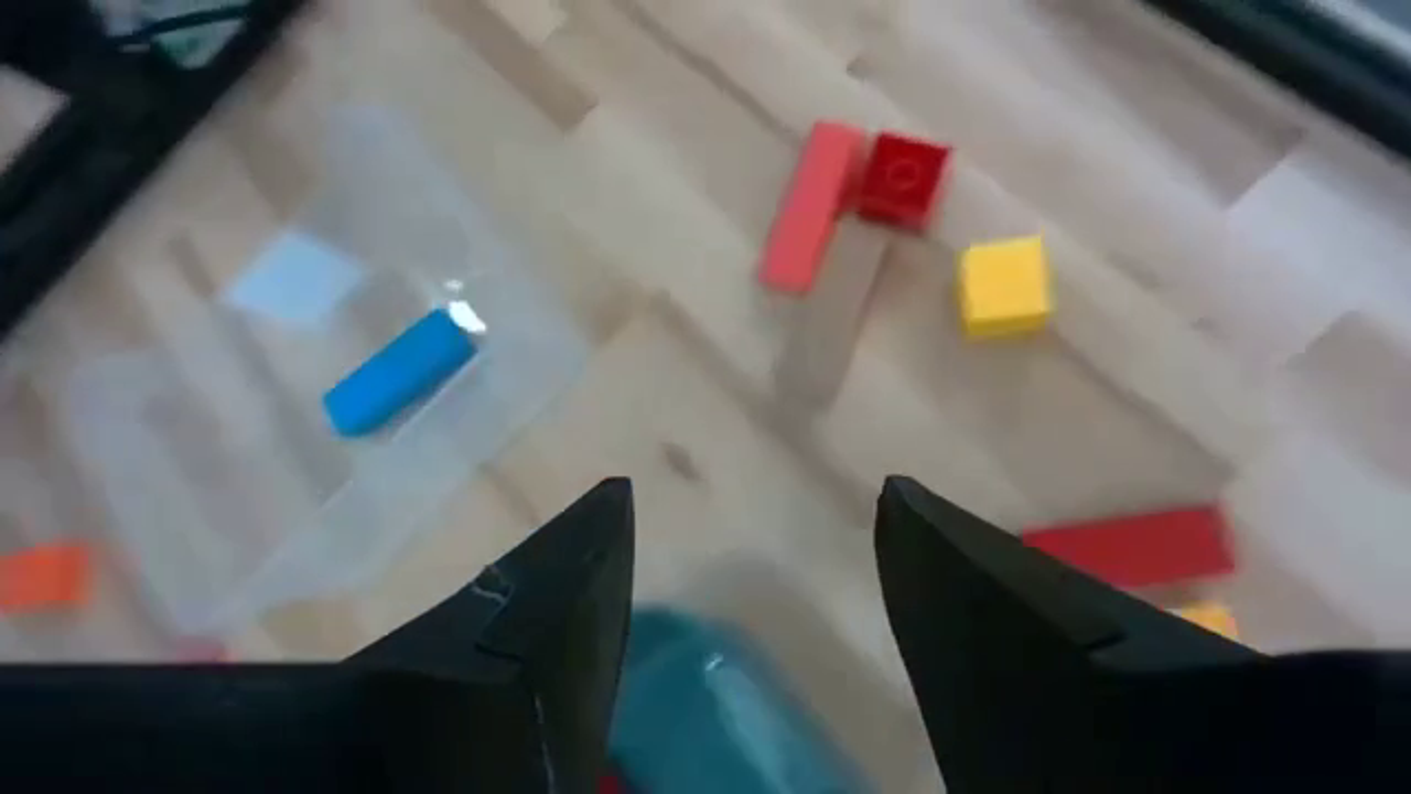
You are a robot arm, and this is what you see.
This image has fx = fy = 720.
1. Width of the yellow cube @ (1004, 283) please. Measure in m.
~0.03 m
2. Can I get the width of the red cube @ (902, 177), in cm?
~3 cm
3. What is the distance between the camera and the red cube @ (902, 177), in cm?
~30 cm
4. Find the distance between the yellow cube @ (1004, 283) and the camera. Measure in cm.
~27 cm
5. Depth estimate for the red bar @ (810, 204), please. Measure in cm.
~31 cm
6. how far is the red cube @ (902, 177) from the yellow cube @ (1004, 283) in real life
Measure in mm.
~64 mm
